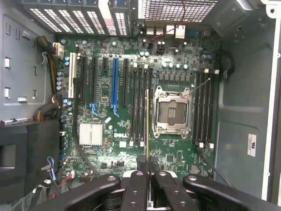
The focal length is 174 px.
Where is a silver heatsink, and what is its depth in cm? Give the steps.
Position in the image: (91, 134)
Edges: (79, 134), (103, 134)
Size in the image = 103 - 79 = 24 px
Real size: about 4.7 cm
Distance = focal length * real size / size in the image = 174 * 4.7 / 24 = 34.1 cm
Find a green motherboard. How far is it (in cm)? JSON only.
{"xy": [101, 106], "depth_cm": 34.5}
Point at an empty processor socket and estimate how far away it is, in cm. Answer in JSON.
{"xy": [172, 112], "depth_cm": 34.4}
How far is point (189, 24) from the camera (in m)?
0.310
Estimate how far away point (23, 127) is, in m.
0.224
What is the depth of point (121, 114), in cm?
34.6
